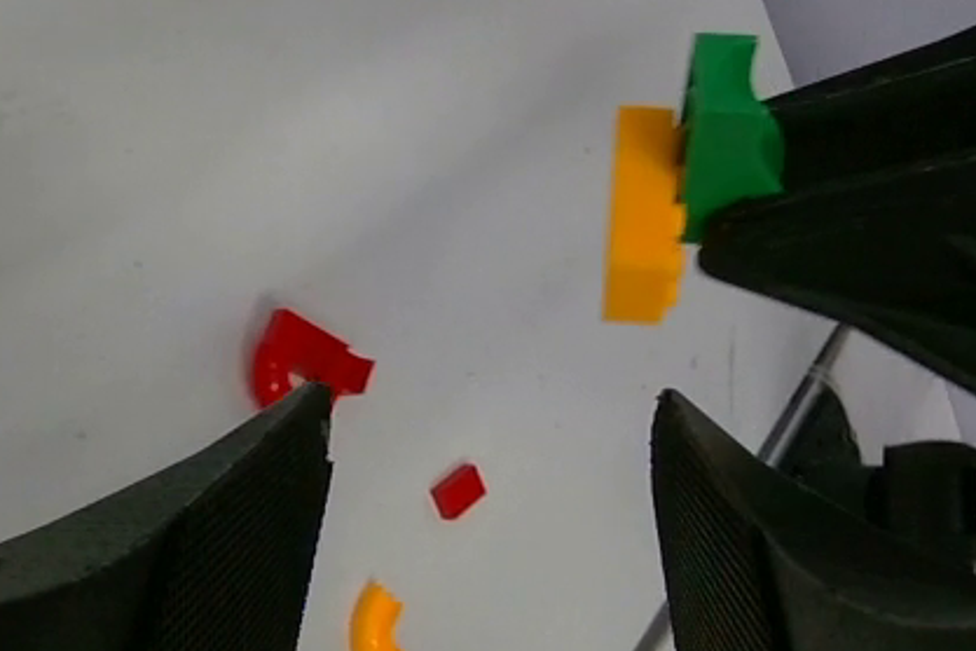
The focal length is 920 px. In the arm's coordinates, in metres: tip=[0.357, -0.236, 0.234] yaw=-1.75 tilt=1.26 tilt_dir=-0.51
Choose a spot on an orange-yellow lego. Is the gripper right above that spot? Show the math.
Orange-yellow lego: pixel (649, 218)
Where the gripper would land: (34, 455)
Error right in the image ~ 0.004 m
Error up in the image ~ 0.025 m
Image right, in the arm's axes = (cos(yaw), sin(yaw)) = (cos(-1.75), sin(-1.75)) = (-0.178, -0.984)
Image up, in the arm's axes = (-sin(yaw), cos(yaw)) = (0.984, -0.178)
Move = error right * image right + error up * image up = 0.004 * (-0.178, -0.984) + 0.025 * (0.984, -0.178) = (0.024, -0.008) m
Target = tip + move = (0.357, -0.236) + (0.024, -0.008) = (0.381, -0.244) m
Distance to move = sqrt(0.024**2 + (-0.008)**2) = 0.025 m
Lined up (within 0.02 m)? 0.025 >= 0.02, so no
